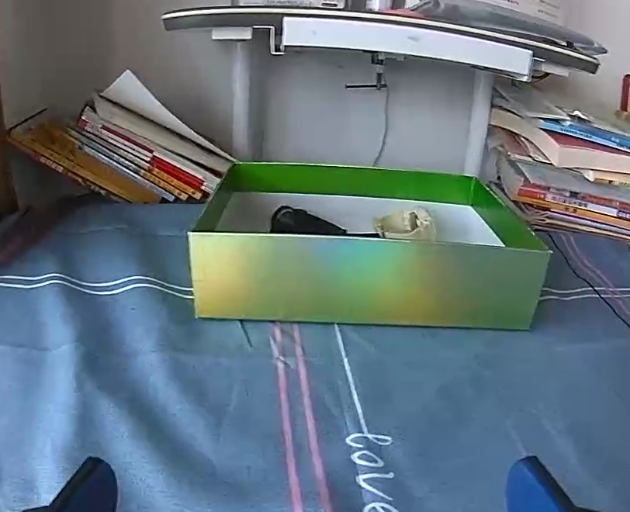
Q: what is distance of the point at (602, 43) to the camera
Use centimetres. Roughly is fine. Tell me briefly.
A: The point at (602, 43) lies at roughly 68 centimetres from the camera.
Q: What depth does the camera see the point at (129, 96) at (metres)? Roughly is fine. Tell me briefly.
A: The estimated depth of the point at (129, 96) from the camera is 0.51 metres.
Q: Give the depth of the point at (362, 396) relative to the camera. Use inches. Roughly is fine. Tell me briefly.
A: In camera coordinates, the point at (362, 396) has a depth of 12 inches.
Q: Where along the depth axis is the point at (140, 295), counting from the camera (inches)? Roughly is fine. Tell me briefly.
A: The point at (140, 295) sits 15 inches from the camera.
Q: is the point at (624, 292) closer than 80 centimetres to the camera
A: Yes.
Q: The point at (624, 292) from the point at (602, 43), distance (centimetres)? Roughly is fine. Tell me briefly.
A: As the crow flies, the point at (624, 292) to the point at (602, 43) is 52 centimetres.
